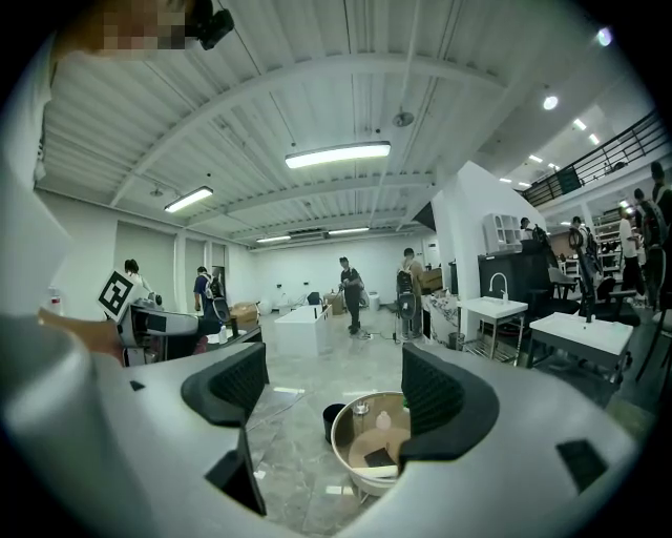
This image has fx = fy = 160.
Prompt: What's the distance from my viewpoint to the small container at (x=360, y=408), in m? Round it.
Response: 0.74

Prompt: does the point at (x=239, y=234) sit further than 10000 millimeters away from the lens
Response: no

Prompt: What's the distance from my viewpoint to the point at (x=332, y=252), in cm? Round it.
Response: 505

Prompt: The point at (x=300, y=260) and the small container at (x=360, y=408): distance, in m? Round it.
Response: 4.61

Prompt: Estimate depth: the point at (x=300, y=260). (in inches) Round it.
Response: 200

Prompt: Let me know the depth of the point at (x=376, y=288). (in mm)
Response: 5068

